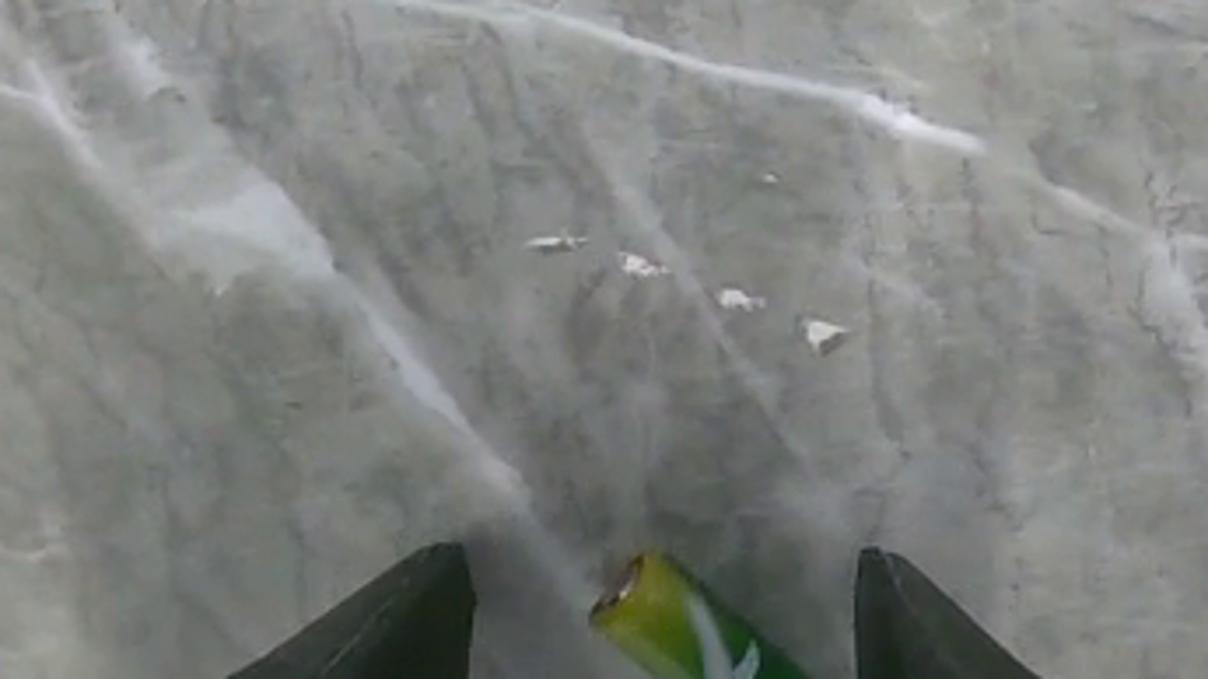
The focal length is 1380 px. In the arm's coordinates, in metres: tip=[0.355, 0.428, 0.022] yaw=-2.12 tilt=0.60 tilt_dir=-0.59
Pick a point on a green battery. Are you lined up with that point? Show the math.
Green battery: at (663, 617)
Spot straight below the gripper: (653, 585)
Offset right in the picture ≈ 0.002 m
Offset up in the picture ≈ -0.003 m
Picture right, in the arm's axes = (cos(yaw), sin(yaw)) = (cos(-2.12), sin(-2.12)) = (-0.522, -0.853)
Picture up, in the arm's axes = (-sin(yaw), cos(yaw)) = (0.853, -0.522)
Move = offset right · picture right + offset up · picture up = 0.002 · (-0.522, -0.853) + (-0.003) · (0.853, -0.522) = (-0.004, 0.000) m
Target = tip + move = (0.355, 0.428) + (-0.004, 0.000) = (0.351, 0.428) m
Length of the move = √((-0.004)² + 0.000²) = 0.004 m
Lined up (within 0.02 m)? 0.004 < 0.02, so yes
